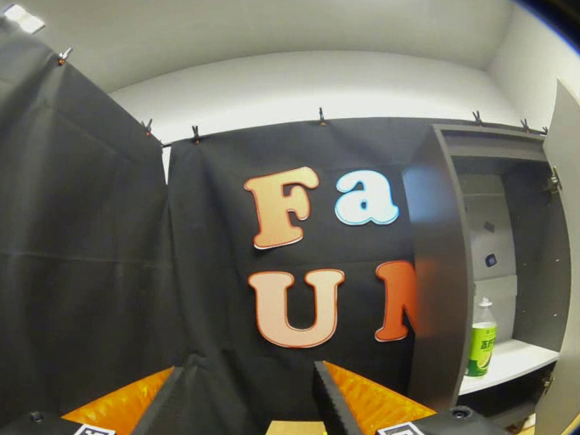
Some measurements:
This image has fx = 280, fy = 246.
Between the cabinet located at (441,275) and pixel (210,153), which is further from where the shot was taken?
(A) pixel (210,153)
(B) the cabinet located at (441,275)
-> A
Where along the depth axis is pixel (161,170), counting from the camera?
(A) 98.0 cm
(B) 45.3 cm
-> A
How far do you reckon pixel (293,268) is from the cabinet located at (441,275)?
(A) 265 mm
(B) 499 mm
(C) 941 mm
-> B
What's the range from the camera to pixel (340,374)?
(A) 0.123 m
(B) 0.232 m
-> A
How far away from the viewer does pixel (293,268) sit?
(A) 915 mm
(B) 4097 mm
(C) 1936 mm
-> A
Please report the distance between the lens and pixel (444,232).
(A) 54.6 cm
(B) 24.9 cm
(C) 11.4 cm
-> A
